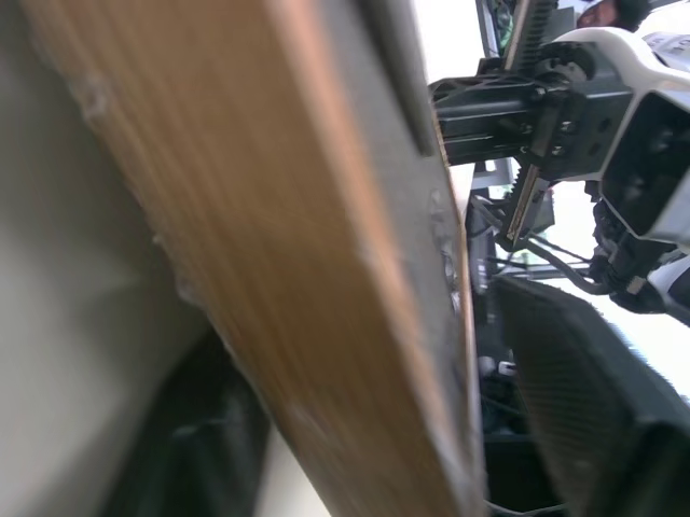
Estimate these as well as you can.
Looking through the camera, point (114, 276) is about 6.9 centimeters away.
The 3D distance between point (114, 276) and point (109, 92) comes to 2.9 centimeters.
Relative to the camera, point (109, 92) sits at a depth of 5.9 centimeters.
